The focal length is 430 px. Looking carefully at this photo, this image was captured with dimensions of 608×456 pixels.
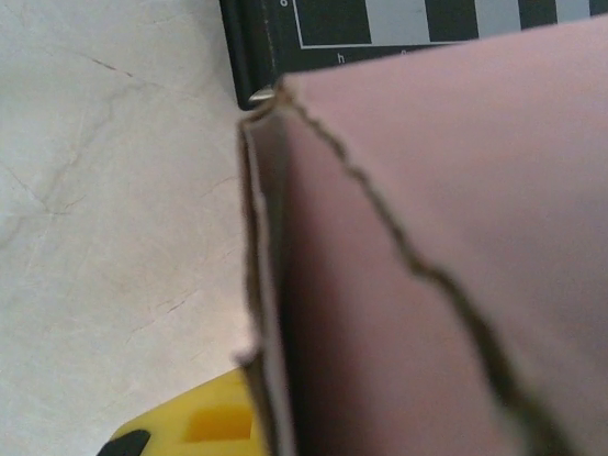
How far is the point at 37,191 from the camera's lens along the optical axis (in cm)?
17.5

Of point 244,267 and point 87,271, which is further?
point 244,267

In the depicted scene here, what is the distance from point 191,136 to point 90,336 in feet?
0.336

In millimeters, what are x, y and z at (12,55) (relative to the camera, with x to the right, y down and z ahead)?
(-119, -70, 168)

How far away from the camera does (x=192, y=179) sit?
0.208 m

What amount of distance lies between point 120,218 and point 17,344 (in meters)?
0.066

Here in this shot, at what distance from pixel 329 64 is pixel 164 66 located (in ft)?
0.255

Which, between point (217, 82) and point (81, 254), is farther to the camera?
point (217, 82)

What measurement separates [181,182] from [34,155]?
0.063 metres

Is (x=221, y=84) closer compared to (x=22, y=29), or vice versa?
(x=22, y=29)

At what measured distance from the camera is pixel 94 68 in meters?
0.184

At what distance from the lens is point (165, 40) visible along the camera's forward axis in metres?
0.198

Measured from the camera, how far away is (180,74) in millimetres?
202

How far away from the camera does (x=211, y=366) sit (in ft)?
0.709

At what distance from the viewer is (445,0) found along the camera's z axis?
23.1 centimetres

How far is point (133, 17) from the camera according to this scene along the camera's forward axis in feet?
0.625

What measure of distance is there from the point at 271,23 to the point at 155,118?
0.068m

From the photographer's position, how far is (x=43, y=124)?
0.573 ft

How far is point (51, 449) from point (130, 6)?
0.652 ft

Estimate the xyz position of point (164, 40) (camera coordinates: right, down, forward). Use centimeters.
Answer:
(-6.6, -8.8, 19.8)

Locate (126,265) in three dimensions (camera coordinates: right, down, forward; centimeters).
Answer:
(-8.1, 1.7, 19.4)
